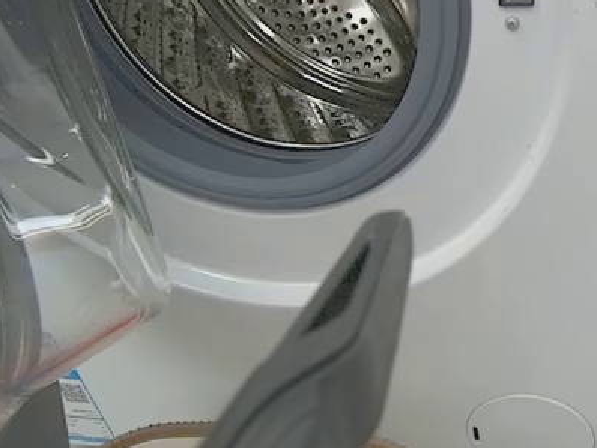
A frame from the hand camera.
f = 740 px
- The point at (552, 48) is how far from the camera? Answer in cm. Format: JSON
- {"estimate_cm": 44.3}
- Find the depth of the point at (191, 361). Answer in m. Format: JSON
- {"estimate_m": 0.718}
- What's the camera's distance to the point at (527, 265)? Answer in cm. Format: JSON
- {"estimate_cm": 52.5}
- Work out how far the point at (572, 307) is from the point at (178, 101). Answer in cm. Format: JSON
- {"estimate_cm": 36.7}
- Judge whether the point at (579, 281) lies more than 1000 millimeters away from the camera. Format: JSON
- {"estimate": false}
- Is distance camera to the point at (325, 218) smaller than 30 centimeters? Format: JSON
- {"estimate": false}
